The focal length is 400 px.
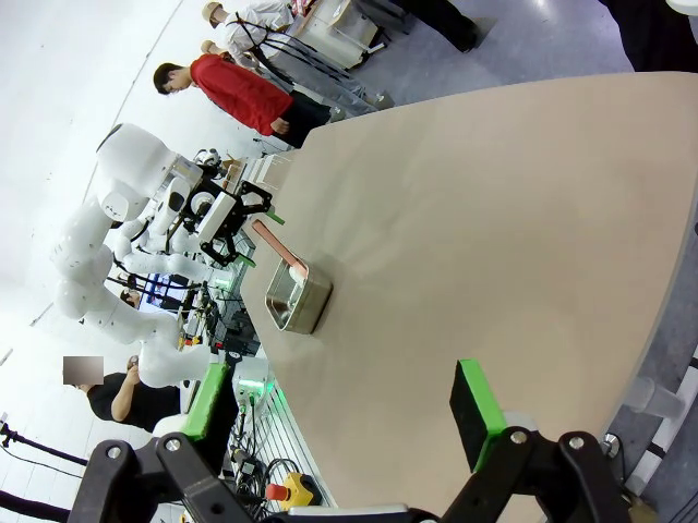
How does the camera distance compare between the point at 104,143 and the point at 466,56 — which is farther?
the point at 466,56

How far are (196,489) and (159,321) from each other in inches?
42.10

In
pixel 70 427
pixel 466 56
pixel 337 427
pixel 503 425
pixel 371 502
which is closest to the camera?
pixel 503 425

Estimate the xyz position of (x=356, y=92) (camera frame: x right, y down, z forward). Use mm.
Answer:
(49, -1463, 3069)

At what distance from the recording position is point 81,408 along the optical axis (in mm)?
3058

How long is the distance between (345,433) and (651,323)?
0.406 metres

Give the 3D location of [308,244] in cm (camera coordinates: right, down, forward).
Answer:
(-9.5, -5.3, 88.7)

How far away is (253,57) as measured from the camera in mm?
2692

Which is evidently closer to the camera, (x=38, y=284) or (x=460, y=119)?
(x=460, y=119)

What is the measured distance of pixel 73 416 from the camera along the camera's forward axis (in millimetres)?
2914

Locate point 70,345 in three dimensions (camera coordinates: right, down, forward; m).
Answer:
(-3.142, 0.873, 3.611)

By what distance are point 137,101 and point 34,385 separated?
10.689 feet

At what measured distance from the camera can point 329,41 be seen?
12.786 ft

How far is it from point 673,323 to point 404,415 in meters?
0.904

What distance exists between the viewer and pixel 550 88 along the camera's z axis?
1.300 feet

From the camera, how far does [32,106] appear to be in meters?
3.304

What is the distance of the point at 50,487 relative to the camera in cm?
225.3

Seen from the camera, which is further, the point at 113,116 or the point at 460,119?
the point at 113,116

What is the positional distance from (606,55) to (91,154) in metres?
4.785

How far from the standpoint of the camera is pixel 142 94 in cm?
379.7

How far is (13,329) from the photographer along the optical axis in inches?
125.56

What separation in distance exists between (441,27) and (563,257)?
8.006 ft

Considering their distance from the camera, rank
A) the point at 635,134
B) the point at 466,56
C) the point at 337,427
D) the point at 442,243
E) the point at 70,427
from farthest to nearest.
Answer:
the point at 70,427, the point at 466,56, the point at 337,427, the point at 442,243, the point at 635,134
